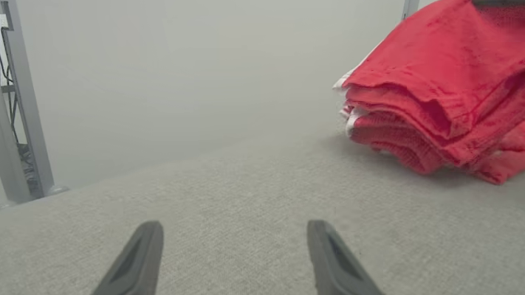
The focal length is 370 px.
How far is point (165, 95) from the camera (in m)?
0.63
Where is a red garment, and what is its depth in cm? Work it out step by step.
Location: (469, 66)
Opposite edges: (443, 163), (506, 8)
Apparent size = √((506 - 443)² + (163 - 8)²) = 167 px
Actual size ≈ 14.3 cm
Distance = focal length · actual size / apparent size = 370 · 14.3 / 167 = 31.7 cm
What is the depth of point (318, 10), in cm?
76.6
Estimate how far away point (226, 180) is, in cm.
30.7
